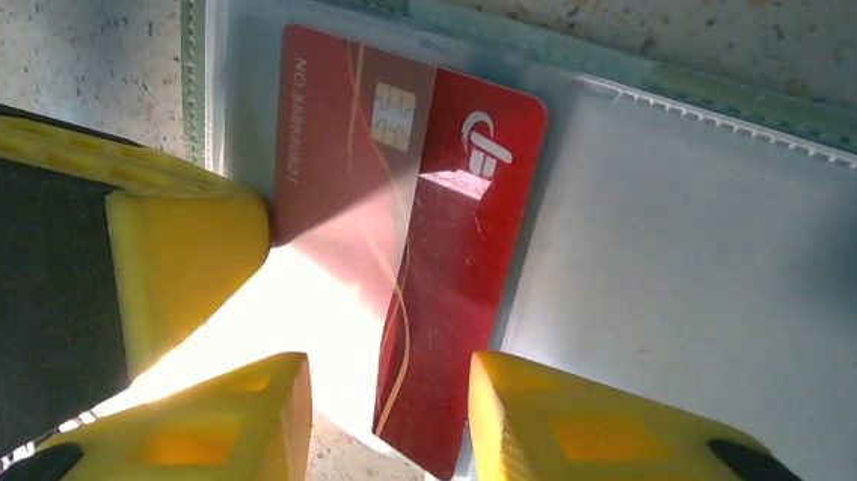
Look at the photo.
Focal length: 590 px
Measure the gap from the fingertips to the red credit card located at (424, 231). (in cm) Just the number. Answer: 2.8
